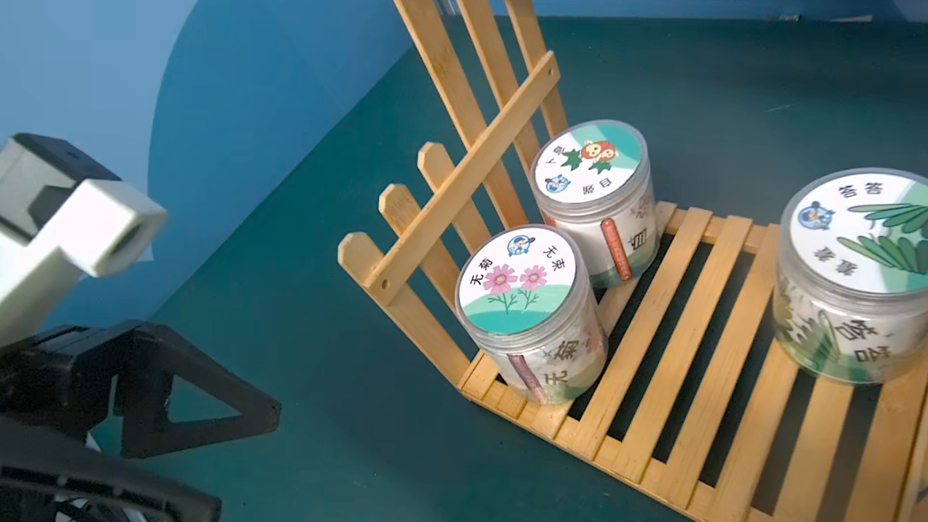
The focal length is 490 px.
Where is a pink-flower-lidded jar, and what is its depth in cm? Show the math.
Position in the image: (526, 305)
Edge pixels: (504, 232), (555, 403)
Apparent span = √((555 − 504)² + (403 − 232)²) = 178 px
True span ≈ 11.5 cm
Distance = focal length × true span / apparent span = 490 × 11.5 / 178 = 31.7 cm
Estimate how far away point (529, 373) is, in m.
0.315
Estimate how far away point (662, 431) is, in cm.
33.0
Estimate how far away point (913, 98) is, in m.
0.427
